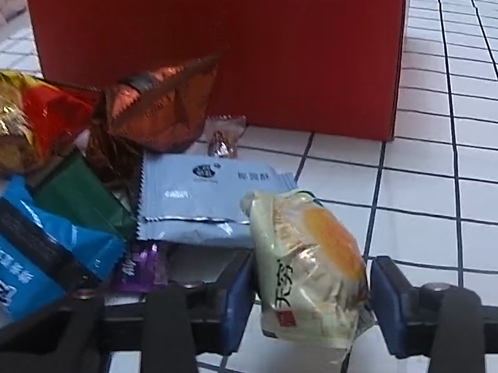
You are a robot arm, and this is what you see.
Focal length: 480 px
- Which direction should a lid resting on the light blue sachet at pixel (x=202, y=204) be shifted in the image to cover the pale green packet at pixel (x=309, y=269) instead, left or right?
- Right
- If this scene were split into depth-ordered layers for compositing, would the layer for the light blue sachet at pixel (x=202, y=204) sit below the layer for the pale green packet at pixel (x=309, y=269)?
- Yes
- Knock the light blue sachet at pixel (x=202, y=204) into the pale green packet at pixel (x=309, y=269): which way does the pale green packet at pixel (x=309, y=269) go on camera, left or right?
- Right
